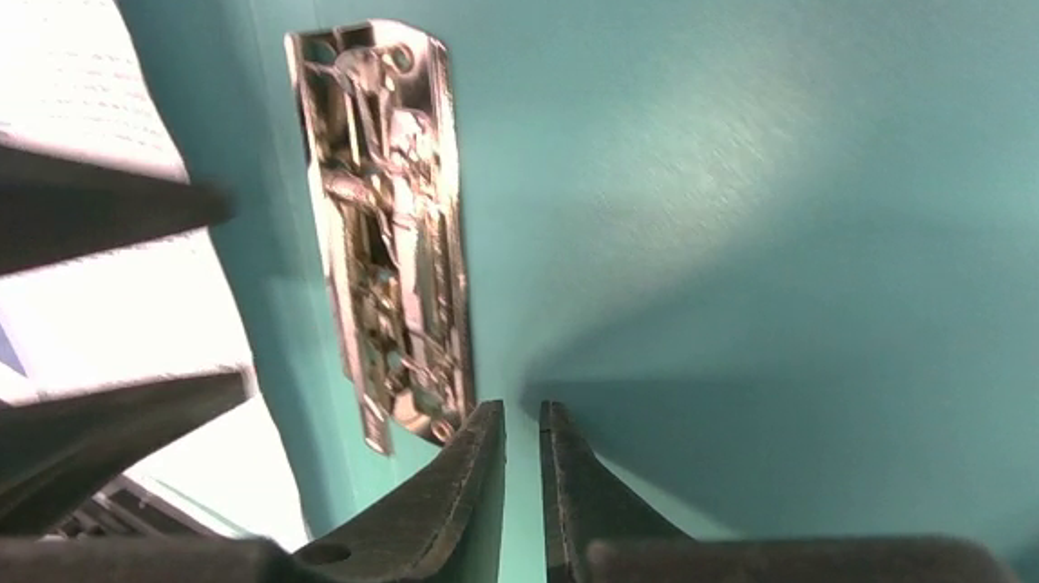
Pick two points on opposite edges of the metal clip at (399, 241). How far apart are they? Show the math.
Physical span ≈ 9.4 cm
Endpoints: (361, 23), (434, 441)
Apparent span = √((434 − 361)² + (441 − 23)²) = 424 px
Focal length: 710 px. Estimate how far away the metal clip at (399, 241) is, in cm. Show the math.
Depth = focal length × physical span ÷ apparent span = 710 × 9.4 ÷ 424 = 15.7 cm
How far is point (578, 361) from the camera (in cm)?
13.6
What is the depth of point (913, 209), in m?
0.092
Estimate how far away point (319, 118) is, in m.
0.148
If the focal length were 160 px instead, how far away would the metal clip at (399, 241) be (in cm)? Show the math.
Depth = focal length × physical span ÷ apparent span = 160 × 9.4 ÷ 424 = 3.5 cm
